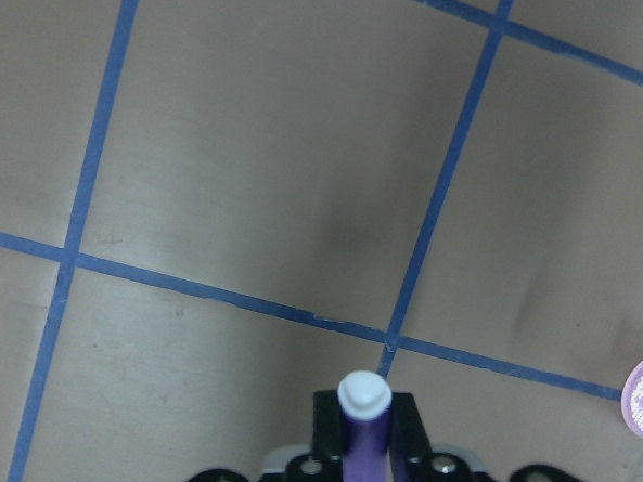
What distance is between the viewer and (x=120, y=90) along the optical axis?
33.6cm

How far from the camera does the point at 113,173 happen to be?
34.4cm

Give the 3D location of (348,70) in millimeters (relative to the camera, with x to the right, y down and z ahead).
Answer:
(19, -118, 350)

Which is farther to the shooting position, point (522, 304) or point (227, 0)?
point (522, 304)

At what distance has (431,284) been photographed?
1.251ft

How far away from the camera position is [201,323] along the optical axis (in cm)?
36.7

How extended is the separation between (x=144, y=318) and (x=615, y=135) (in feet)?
1.230

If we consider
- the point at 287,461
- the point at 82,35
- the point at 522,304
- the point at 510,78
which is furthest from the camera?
the point at 522,304

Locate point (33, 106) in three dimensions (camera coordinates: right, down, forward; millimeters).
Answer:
(-190, -89, 332)

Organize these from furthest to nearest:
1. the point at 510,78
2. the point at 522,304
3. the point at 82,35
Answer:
1. the point at 522,304
2. the point at 510,78
3. the point at 82,35

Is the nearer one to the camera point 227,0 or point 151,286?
point 227,0

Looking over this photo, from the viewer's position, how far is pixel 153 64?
13.21 inches

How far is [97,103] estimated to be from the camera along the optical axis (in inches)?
13.22

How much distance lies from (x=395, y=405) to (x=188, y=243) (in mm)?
246

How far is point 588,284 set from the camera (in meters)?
0.395

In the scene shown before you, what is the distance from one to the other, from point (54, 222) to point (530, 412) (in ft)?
1.278

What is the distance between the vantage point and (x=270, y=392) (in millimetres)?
381

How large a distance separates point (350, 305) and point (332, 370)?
53 mm

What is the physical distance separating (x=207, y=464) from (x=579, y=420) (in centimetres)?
30.3

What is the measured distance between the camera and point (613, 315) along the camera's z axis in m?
0.402

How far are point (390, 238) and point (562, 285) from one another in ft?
0.471

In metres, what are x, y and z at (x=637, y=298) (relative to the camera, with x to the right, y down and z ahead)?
(0.254, 0.046, 0.402)

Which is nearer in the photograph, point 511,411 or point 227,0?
point 227,0
